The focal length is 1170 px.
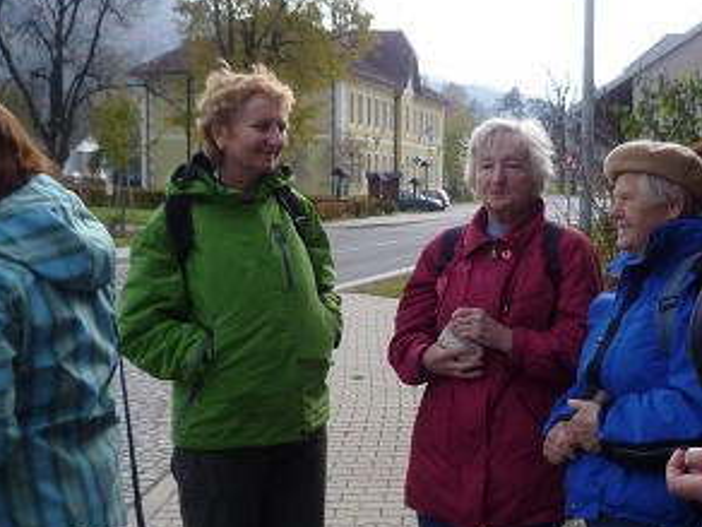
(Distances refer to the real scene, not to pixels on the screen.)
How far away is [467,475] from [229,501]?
2.61 ft

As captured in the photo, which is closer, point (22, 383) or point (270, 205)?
point (22, 383)

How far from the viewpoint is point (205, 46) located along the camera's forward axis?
43.4 m

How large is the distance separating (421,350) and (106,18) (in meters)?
51.8

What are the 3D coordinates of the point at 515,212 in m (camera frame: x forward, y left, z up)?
(3.48, -0.49, 0.15)

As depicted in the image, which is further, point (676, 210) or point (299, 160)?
point (299, 160)

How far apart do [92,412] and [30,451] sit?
0.59 feet

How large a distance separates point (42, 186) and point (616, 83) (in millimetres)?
24788

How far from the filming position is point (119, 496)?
2848 millimetres

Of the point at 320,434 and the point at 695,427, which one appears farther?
the point at 320,434

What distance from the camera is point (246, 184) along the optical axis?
3774mm

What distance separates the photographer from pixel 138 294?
3.71 meters

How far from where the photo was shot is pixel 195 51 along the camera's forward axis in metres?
43.4

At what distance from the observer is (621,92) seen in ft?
105

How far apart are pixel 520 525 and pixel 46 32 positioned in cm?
5169

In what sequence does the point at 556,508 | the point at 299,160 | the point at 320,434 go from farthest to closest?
1. the point at 299,160
2. the point at 320,434
3. the point at 556,508

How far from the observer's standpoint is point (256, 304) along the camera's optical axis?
12.1 ft

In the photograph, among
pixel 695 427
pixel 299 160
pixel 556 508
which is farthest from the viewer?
pixel 299 160

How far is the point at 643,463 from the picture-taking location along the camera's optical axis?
265 cm

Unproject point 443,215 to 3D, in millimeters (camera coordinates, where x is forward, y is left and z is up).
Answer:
(68304, -5428, 2781)

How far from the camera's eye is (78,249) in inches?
105

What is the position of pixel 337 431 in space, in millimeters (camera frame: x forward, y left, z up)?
(9548, 105, -1379)

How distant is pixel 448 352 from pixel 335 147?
6206 centimetres
